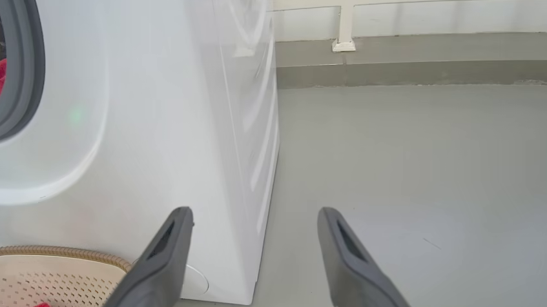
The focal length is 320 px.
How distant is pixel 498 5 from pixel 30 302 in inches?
58.99

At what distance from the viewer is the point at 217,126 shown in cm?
27.3

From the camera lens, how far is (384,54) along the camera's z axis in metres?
1.083

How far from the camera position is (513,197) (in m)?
0.636

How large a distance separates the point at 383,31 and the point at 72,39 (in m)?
1.160

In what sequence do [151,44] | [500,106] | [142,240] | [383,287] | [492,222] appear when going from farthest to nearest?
1. [500,106]
2. [492,222]
3. [142,240]
4. [151,44]
5. [383,287]

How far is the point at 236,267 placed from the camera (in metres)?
0.385

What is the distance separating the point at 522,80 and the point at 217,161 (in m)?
1.078

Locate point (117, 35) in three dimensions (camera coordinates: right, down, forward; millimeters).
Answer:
(-112, -85, 227)

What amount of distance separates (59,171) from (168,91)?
19.5 centimetres

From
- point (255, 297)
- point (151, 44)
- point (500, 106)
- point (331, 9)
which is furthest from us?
point (331, 9)

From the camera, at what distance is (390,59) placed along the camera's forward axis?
1.053 m

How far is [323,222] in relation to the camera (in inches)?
4.02

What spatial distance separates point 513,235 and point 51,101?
70.8cm

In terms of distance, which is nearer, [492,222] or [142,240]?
[142,240]

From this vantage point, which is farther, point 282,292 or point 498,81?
point 498,81

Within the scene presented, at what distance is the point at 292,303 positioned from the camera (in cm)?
47.3

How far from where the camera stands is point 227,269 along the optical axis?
0.388 m

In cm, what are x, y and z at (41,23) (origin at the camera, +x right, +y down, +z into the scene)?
(-18.5, -10.5, 24.5)

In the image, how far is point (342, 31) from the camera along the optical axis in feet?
3.736

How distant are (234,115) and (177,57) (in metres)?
0.100

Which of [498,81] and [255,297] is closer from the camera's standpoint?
[255,297]

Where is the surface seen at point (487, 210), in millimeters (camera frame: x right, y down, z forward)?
(398, 108, 614)
